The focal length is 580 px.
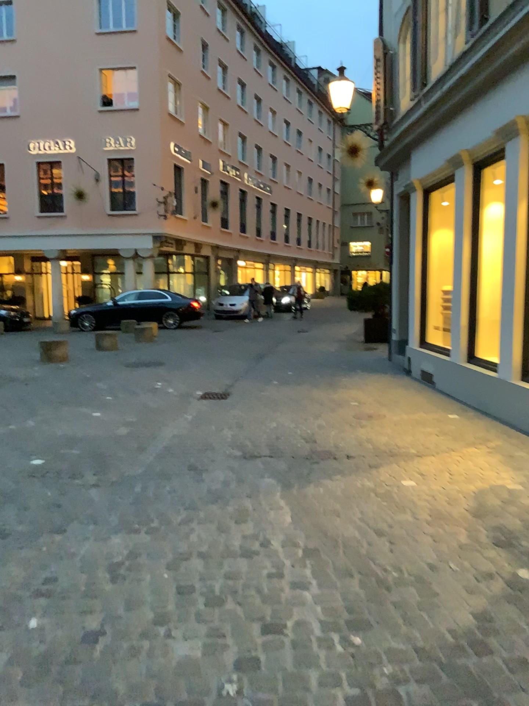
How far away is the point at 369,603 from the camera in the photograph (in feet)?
7.72

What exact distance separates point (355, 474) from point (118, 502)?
1575 millimetres

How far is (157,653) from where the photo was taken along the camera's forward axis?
2074 mm

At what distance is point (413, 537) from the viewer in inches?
116

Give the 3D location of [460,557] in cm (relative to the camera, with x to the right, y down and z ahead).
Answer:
(92, 99, 274)

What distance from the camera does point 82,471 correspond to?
167 inches

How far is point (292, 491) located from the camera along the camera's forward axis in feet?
12.2

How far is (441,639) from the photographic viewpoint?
210 cm

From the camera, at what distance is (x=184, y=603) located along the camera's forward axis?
2395 mm

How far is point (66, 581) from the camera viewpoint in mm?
2605

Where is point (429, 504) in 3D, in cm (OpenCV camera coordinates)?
(97, 93, 340)

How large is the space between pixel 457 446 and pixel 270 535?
2174mm

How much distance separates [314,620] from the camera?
225 centimetres

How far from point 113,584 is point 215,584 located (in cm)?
45

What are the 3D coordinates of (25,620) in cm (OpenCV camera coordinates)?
(-94, 108, 229)

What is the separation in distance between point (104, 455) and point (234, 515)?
1719 mm
